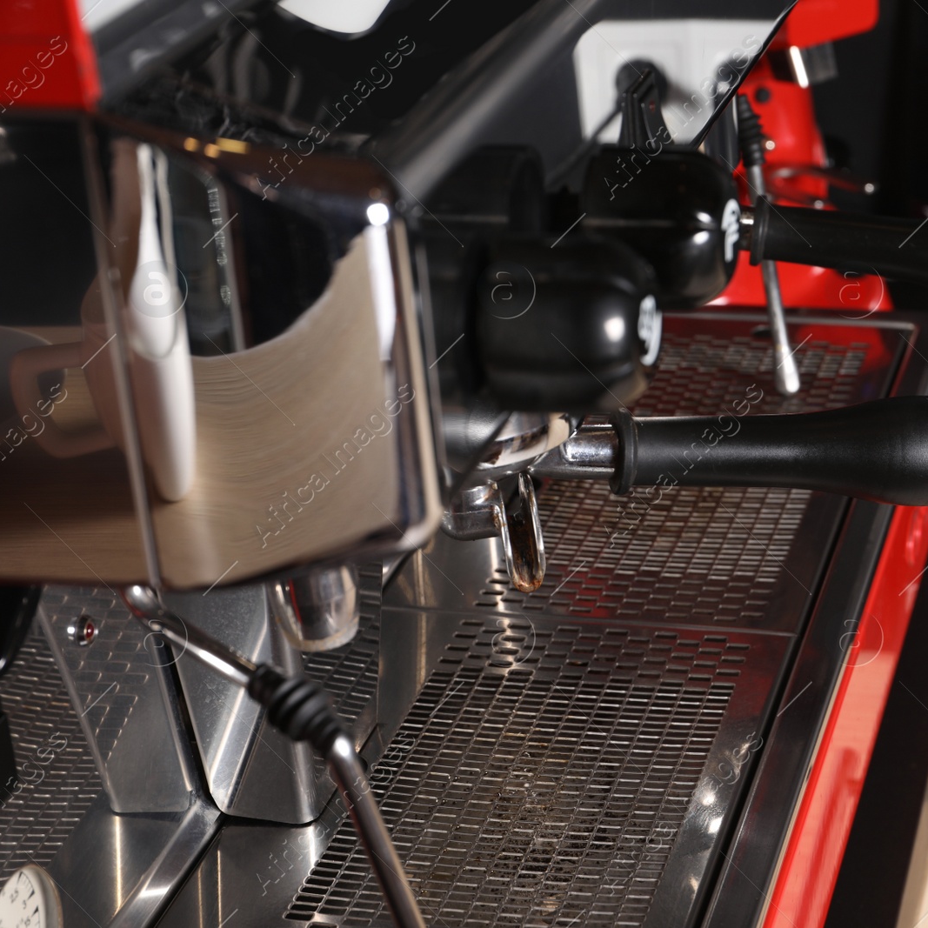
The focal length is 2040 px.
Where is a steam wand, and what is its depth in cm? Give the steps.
Position in the image: (768, 266)
Endpoints: (740, 93), (791, 394)
Size in the image = sqrt((791 - 740)^2 + (394 - 93)^2) = 305 px
True size ≈ 16.3 cm
Distance = focal length * true size / size in the image = 2040 * 16.3 / 305 = 109.0 cm
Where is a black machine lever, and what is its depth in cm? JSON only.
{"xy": [791, 451], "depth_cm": 71.6}
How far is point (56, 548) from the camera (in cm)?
58.7
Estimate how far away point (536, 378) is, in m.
0.577
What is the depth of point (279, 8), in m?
0.596
